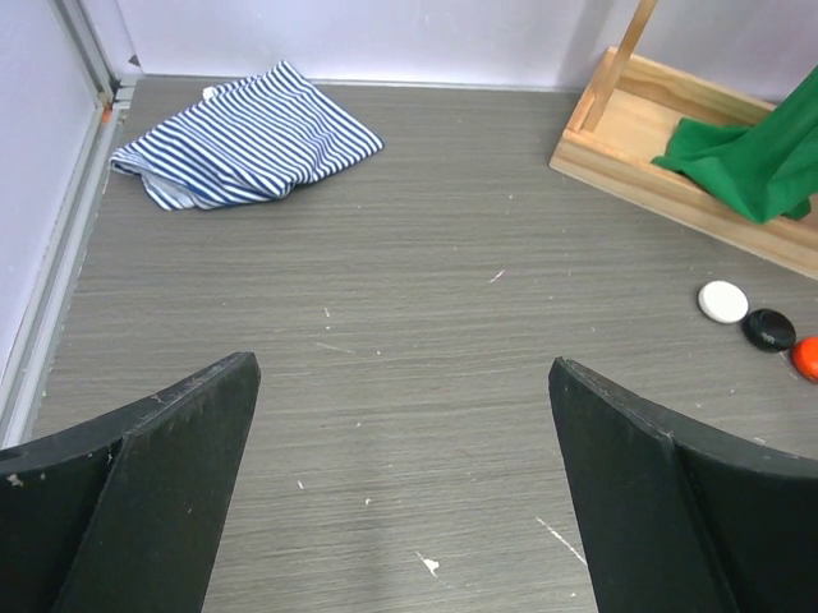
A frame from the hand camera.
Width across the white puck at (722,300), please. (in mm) 50 mm
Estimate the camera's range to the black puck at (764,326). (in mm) 520 mm
